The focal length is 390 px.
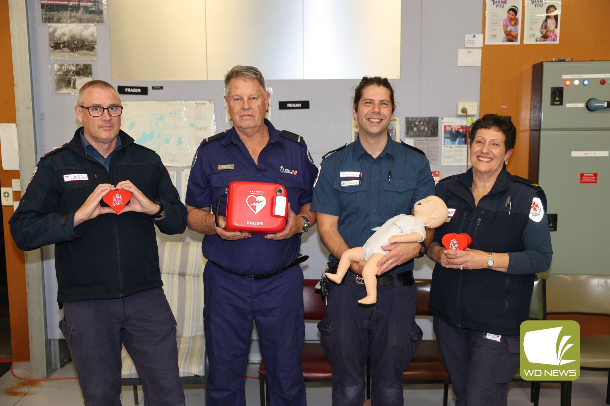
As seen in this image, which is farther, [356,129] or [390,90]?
[356,129]

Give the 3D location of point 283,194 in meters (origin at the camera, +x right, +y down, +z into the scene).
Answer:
(-0.11, -0.04, 1.95)

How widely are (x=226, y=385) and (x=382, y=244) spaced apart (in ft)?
3.84

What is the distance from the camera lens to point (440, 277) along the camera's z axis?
2.10m

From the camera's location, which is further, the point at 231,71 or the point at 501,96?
the point at 501,96

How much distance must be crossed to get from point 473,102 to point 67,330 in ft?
11.3

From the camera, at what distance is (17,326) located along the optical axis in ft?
12.1

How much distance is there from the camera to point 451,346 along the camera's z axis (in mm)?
2021

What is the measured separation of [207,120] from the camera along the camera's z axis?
3.52 meters

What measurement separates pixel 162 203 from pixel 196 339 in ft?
4.46

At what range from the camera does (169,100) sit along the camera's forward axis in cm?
350

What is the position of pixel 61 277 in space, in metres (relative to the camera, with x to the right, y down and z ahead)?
(-1.24, 0.38, 2.00)

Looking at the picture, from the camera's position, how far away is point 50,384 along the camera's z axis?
3.34 m

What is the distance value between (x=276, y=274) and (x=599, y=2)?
369 cm

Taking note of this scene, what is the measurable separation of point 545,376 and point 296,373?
4.90 ft

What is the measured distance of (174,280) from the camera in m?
3.19

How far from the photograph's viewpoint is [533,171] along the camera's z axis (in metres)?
3.38

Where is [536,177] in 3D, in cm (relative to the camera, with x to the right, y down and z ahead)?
(196, -22, 332)

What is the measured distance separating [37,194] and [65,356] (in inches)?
95.7

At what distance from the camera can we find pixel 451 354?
2.03 metres
